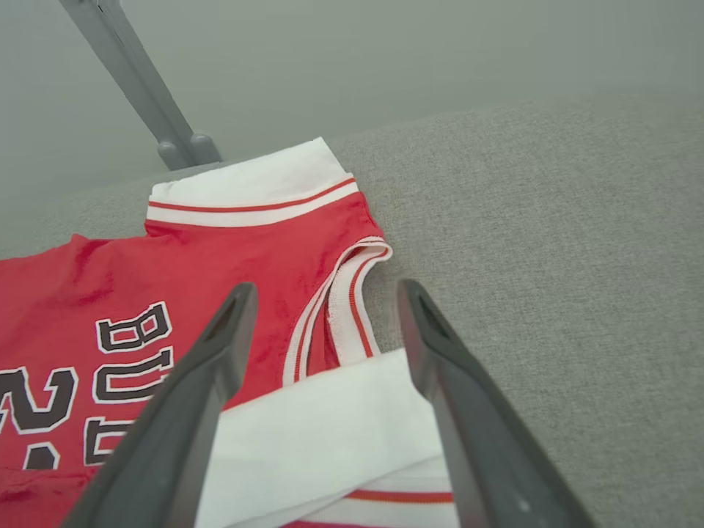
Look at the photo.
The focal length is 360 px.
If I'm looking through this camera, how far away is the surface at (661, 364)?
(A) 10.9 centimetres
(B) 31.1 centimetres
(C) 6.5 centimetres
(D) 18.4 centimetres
D
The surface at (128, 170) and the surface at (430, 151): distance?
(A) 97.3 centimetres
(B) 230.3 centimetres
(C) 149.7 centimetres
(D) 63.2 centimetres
D
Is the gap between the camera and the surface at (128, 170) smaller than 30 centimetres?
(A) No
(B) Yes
A
